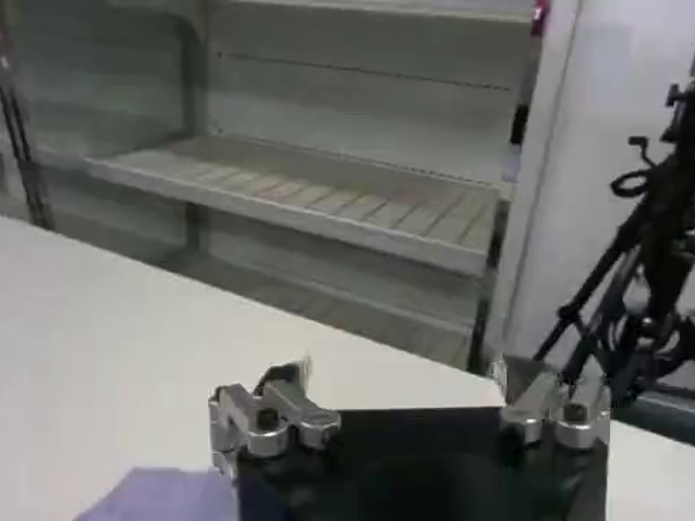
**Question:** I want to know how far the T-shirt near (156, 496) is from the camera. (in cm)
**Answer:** 25.6 centimeters

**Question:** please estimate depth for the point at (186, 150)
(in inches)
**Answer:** 47.6 inches

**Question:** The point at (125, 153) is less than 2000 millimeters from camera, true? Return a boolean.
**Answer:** true

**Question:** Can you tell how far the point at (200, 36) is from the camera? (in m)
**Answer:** 1.261 meters

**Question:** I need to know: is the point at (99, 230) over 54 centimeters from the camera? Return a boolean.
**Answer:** true

